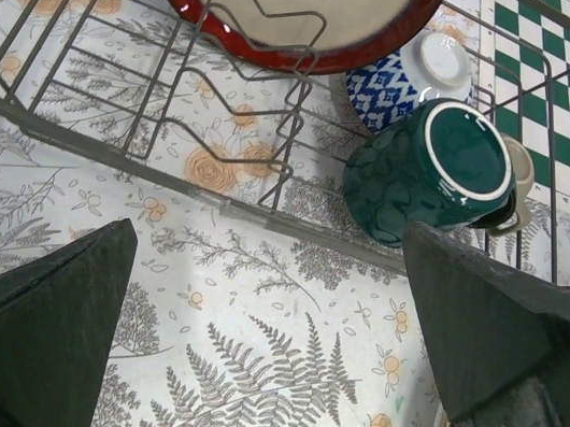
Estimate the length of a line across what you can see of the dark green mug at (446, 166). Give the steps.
Real size ≈ 11.4 cm
Opposite edges: (344, 188), (508, 153)
Size in pixels = √((508 − 344)² + (188 − 153)²) = 168 px
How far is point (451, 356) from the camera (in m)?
0.109
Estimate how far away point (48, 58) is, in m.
0.329
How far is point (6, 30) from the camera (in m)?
0.325
